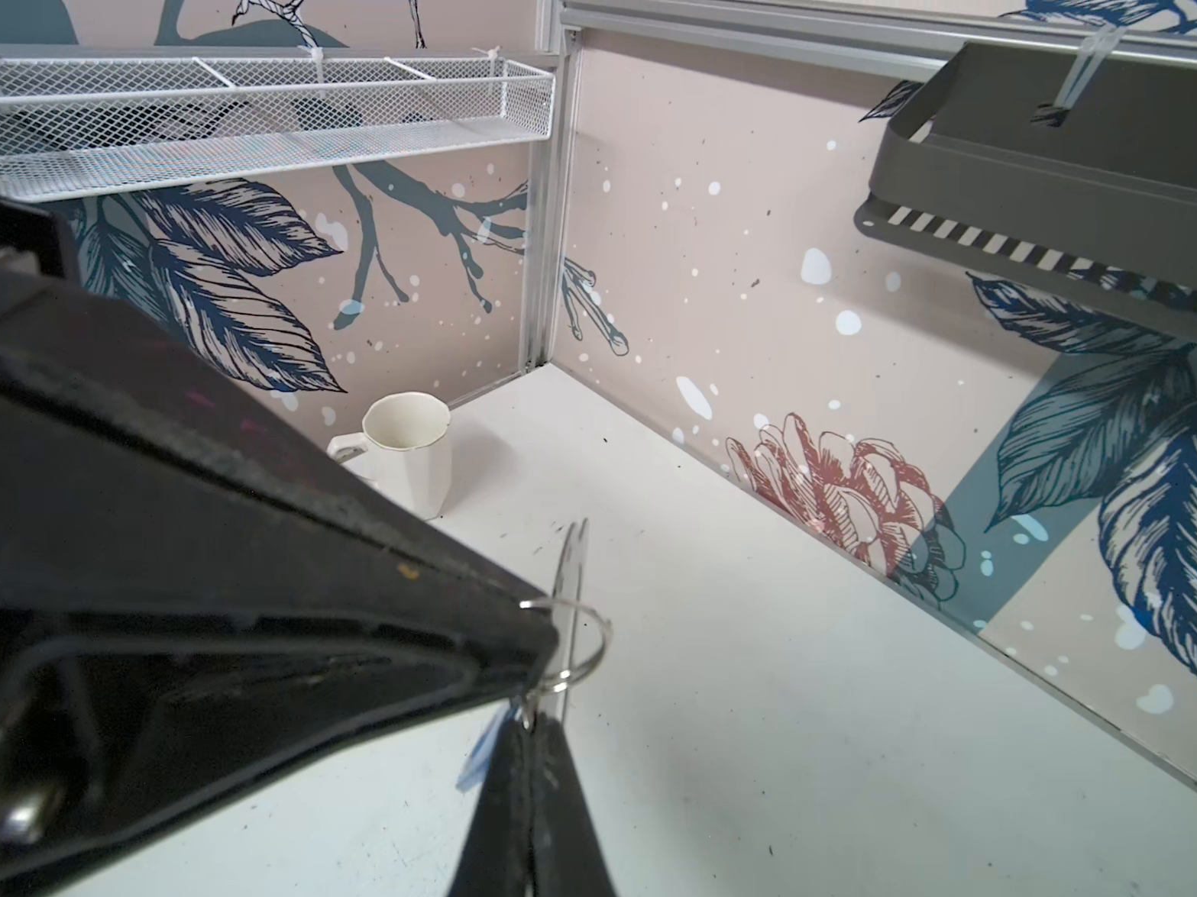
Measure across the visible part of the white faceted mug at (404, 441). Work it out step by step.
Physical size ≈ 9.9 cm
Edges: (365, 414), (450, 473)
Apparent size = sqrt((450 - 365)^2 + (473 - 414)^2) = 103 px
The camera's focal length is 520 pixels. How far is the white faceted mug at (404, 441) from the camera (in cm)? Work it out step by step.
Distance from the camera = focal length * physical size / apparent size = 520 * 9.9 / 103 = 50.0 cm
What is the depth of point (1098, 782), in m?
0.411
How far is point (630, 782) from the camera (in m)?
0.388
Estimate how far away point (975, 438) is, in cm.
47.4
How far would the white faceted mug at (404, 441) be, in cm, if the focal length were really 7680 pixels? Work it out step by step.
Distance from the camera = focal length * physical size / apparent size = 7680 * 9.9 / 103 = 738.2 cm
